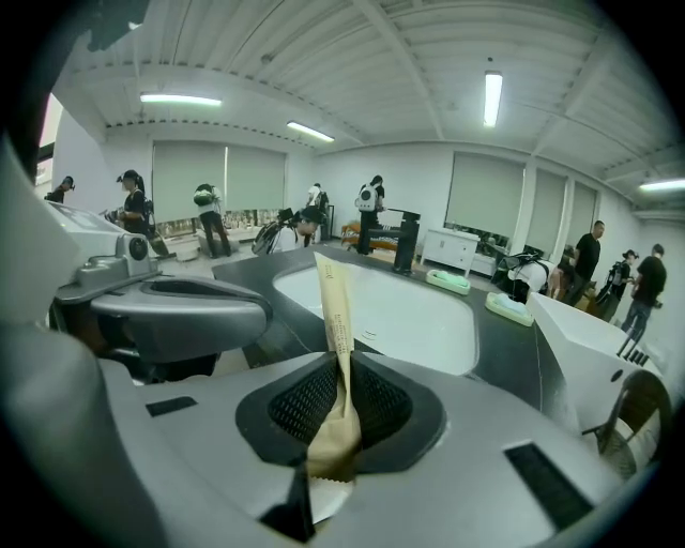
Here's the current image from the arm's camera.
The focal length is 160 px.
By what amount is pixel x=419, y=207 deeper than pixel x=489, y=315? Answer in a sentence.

Pixel x=419, y=207 is more remote from the camera than pixel x=489, y=315 by 3.06 metres.

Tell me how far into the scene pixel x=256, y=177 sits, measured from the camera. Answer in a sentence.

The distance between the lens and pixel x=256, y=177 is 3.65 metres.

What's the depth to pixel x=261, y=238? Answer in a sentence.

The camera sees pixel x=261, y=238 at a depth of 1.44 metres.

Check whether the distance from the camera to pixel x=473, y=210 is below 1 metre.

No.

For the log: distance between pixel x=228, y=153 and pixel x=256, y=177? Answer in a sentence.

The real-world distance between pixel x=228, y=153 and pixel x=256, y=177 is approximately 0.94 metres.

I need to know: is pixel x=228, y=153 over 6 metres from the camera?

No.

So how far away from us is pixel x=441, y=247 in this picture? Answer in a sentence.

Pixel x=441, y=247 lies at roughly 2.83 metres from the camera.

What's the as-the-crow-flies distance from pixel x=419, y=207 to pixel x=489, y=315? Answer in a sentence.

The straight-line distance between pixel x=419, y=207 and pixel x=489, y=315 is 3.73 metres.

